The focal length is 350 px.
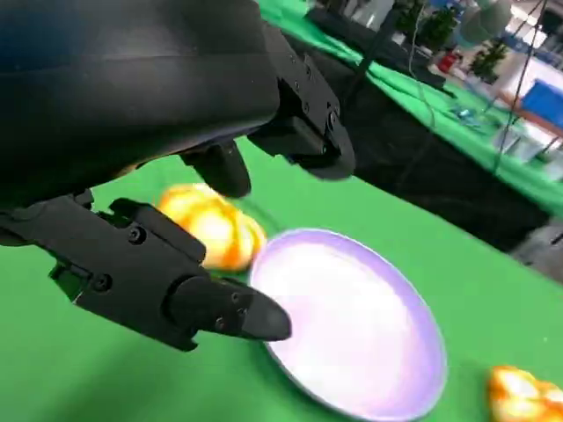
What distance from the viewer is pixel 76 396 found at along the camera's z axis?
0.200 m

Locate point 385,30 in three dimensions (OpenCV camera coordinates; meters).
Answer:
(0.218, -0.401, 0.754)

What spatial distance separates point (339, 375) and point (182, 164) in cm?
28.7

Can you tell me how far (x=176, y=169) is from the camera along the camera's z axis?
1.316ft

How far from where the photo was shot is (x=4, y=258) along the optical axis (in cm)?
24.4

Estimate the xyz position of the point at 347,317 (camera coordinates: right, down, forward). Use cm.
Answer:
(5.8, 10.0, 32.8)

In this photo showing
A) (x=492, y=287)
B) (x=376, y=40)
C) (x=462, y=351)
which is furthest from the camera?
(x=376, y=40)

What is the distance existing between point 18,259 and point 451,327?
41.6cm

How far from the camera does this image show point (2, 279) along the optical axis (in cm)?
23.3

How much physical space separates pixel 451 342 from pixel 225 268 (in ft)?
0.841

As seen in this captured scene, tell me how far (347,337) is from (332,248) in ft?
0.339

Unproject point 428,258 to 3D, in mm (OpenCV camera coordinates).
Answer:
(198, 64, 479)

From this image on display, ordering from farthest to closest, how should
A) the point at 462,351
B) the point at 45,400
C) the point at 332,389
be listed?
1. the point at 462,351
2. the point at 332,389
3. the point at 45,400

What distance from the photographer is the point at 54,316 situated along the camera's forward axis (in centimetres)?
22.8

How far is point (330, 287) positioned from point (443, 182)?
657mm

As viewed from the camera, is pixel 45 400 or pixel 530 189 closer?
pixel 45 400

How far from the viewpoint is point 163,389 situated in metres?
0.221

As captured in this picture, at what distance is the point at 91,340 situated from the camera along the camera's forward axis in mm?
226

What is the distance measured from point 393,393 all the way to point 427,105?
78.1 cm

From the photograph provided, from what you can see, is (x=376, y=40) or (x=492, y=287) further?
(x=376, y=40)

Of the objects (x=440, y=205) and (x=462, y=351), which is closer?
(x=462, y=351)

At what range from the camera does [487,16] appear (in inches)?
53.21

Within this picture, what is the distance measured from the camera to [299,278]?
341mm
